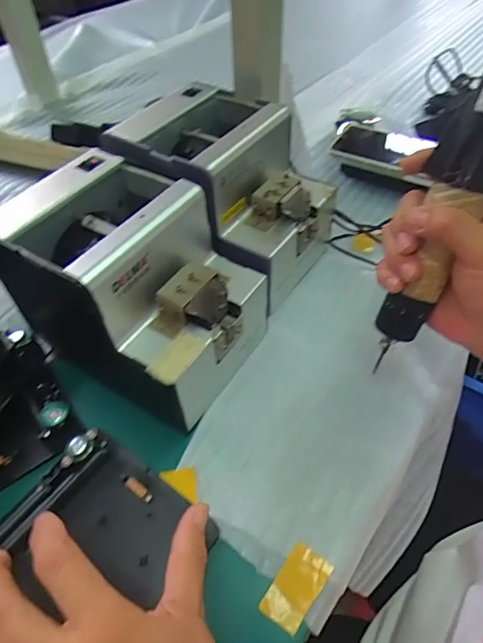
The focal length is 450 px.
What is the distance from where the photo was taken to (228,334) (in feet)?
1.147

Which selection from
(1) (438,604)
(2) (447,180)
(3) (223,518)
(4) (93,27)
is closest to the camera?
(2) (447,180)

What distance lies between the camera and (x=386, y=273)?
326mm

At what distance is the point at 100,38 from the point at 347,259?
1.059 meters

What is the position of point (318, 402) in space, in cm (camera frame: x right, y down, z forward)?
(6.5, 6.8, 37.8)

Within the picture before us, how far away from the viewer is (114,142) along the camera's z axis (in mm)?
392

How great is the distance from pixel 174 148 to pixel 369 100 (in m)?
0.434

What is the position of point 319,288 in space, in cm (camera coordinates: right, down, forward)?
(8.0, -3.4, 45.3)

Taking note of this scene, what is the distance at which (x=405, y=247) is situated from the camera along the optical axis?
0.303 m

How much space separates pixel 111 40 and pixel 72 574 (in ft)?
4.162

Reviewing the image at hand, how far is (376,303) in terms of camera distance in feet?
1.425

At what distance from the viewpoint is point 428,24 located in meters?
0.924

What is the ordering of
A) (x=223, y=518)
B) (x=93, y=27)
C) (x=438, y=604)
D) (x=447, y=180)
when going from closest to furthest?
(x=447, y=180), (x=223, y=518), (x=438, y=604), (x=93, y=27)

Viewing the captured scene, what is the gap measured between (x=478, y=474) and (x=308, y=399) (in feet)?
1.592

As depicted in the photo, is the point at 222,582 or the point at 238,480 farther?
the point at 238,480

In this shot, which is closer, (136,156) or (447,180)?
(447,180)

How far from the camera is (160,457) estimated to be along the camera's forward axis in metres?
0.349

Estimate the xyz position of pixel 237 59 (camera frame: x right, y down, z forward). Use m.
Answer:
(-0.007, -0.421, 0.716)

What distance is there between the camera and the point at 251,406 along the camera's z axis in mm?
372

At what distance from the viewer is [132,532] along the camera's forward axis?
31.5 centimetres

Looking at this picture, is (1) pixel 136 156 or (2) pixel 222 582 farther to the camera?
(1) pixel 136 156

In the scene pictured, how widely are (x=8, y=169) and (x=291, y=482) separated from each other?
584mm

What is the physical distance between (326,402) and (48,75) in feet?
2.558
